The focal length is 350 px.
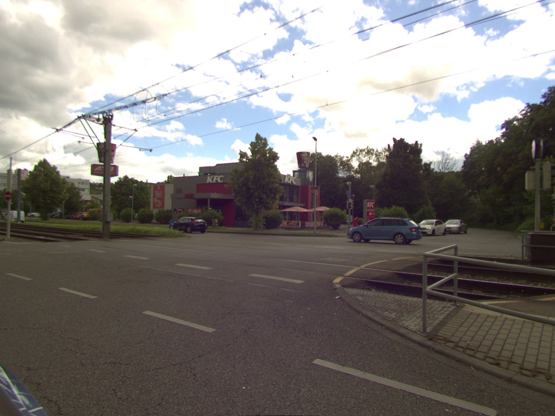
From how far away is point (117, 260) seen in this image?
11.2 m

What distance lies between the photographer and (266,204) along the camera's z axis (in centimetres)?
3369

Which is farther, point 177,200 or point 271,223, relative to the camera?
point 177,200

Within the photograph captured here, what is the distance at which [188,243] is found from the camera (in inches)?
712

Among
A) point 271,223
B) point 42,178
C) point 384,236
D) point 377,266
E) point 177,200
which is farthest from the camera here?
point 42,178

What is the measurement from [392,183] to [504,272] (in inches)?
1908

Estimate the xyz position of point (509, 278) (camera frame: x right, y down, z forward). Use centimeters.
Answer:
(577, 169, 852)

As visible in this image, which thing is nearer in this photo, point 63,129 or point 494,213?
point 63,129

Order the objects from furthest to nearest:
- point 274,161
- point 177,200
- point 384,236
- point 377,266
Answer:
point 177,200
point 274,161
point 384,236
point 377,266

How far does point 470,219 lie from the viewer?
58.3 m

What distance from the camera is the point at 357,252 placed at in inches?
520

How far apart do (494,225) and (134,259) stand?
177 ft

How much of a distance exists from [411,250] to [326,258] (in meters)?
5.05

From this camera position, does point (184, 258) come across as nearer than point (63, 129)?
Yes

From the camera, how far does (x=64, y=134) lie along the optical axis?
19.2 metres

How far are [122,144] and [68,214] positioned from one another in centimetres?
6842

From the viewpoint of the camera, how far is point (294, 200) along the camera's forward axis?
188 feet

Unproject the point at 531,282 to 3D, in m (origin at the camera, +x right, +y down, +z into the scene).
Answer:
(6.08, 1.72, 8.18)

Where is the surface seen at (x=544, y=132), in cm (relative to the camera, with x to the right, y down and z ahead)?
(2986, -818, 3828)

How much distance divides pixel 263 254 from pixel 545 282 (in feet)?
26.5

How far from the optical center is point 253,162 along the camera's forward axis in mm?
33259

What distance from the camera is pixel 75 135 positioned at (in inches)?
769

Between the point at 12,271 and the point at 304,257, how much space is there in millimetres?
8400
